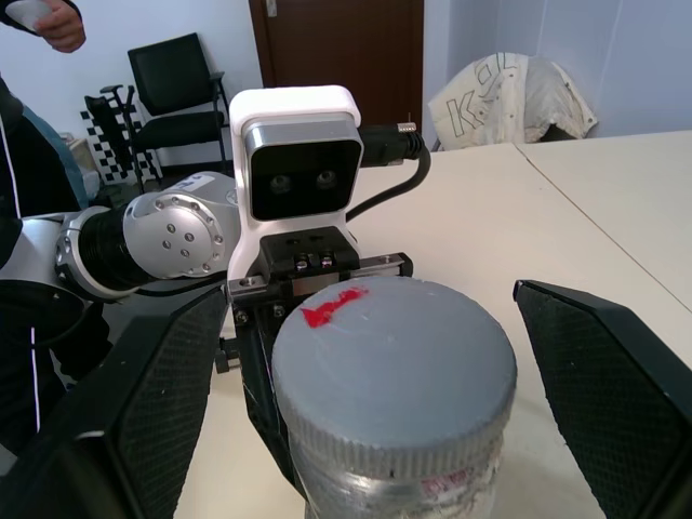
The grey ribbed lid at 395,389 is roughly 4.5 cm across.
Looking through the camera, the grey ribbed lid at 395,389 is about 7.6 cm away.
